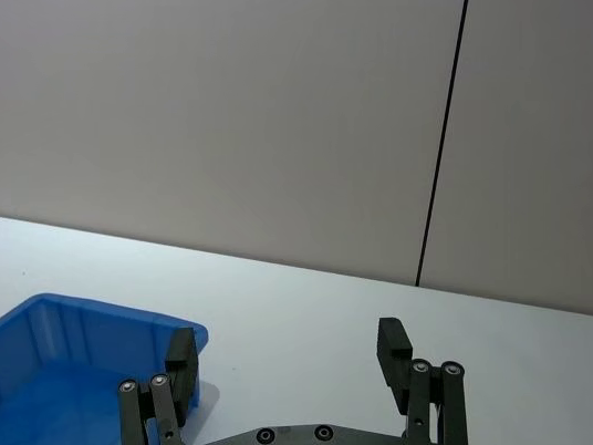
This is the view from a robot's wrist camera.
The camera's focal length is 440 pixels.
> Please report the distance between the lens and point (334, 355). Reply in plain English.
Relative to the camera, point (334, 355) sits at a depth of 451 mm.
> Is point (262, 97) in excess of 400 mm from the lens?
Yes
> Point (262, 97) to point (238, 188), how far? Reply in plain English.
From point (262, 97) to point (238, 188) it is 128 mm.
> What distance separates point (560, 179) from the camera? Reply in plain English.
The z-distance from the camera to point (560, 179) is 502 mm.
